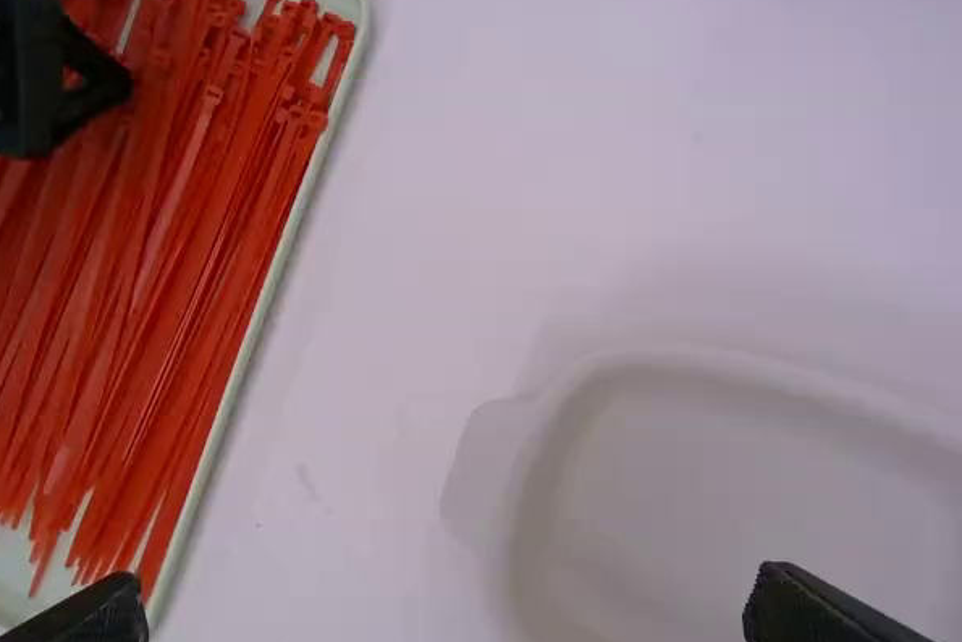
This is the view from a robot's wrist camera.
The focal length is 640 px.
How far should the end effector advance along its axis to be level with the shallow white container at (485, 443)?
It's 0.142 meters.

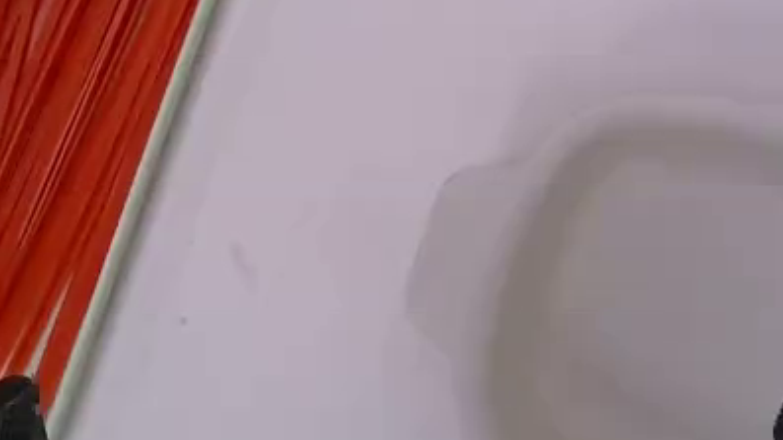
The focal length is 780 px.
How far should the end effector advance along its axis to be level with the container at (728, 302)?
It's 0.145 meters.

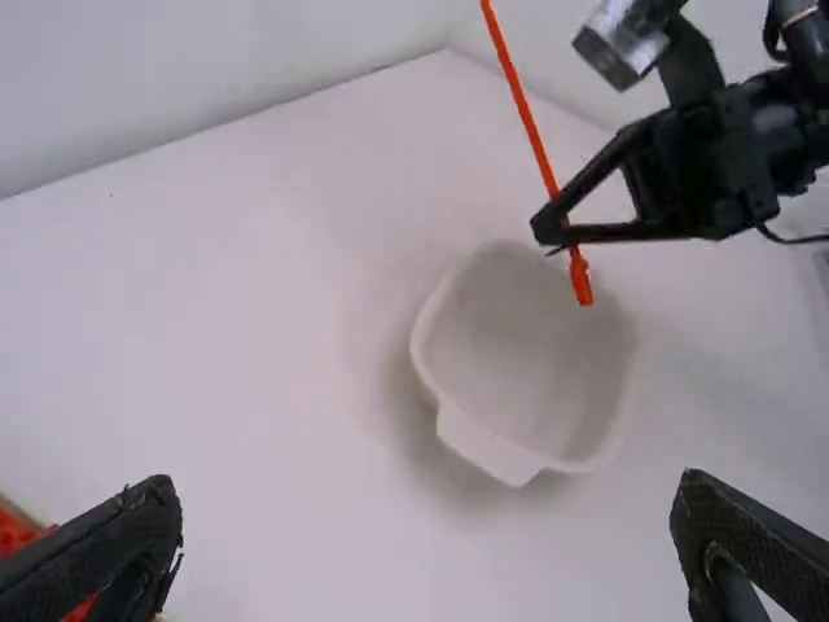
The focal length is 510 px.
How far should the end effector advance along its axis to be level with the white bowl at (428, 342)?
It's 0.220 meters.

